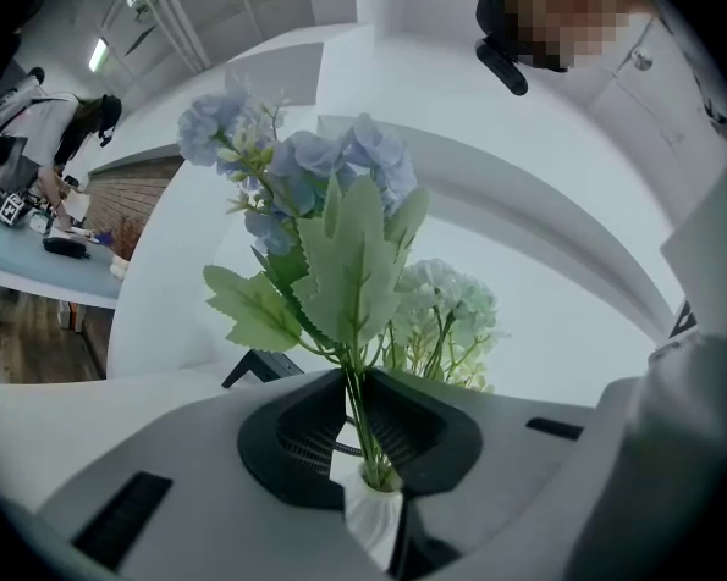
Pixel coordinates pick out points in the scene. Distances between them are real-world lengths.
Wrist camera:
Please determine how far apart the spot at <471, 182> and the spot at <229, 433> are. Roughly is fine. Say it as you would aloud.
seventy centimetres

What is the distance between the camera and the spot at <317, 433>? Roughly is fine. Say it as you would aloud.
seven centimetres

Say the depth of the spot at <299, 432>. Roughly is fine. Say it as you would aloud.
six centimetres

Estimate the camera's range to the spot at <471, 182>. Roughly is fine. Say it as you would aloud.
forty-nine centimetres

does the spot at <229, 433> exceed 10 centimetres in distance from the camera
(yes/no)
no

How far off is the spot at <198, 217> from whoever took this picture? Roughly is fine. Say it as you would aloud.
thirty-one centimetres

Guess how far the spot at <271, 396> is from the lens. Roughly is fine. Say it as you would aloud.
seven centimetres

